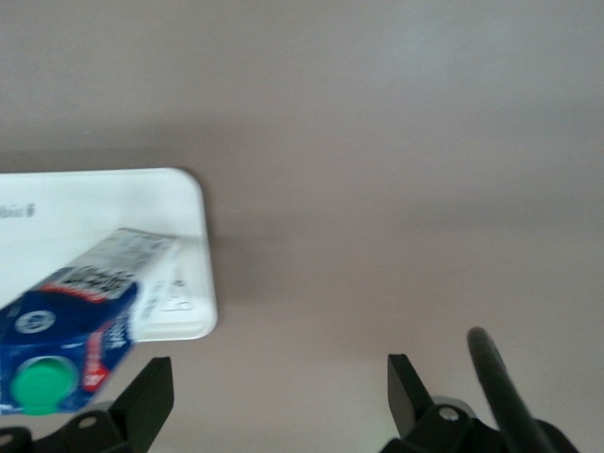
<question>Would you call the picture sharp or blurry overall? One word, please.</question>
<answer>Blurry</answer>
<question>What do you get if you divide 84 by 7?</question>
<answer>Dividing 84 by 7 gives 12.</answer>
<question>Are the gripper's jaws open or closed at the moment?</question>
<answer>The gripper is open, with a wide gap between its two black jaws.</answer>
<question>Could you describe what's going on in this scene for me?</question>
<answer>A blue and white carton with a green cap lies at the left, partly over a white object with rounded corners. Two black gripper fingers reach in from the bottom edge, and a dark curved cable or rod shows at the lower right. The rest of the view is a plain greyish-beige surface.</answer>
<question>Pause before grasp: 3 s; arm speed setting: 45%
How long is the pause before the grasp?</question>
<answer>3 seconds</answer>
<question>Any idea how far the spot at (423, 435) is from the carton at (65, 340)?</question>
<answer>0.241 m</answer>
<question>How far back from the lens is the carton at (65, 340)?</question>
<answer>0.241 m</answer>
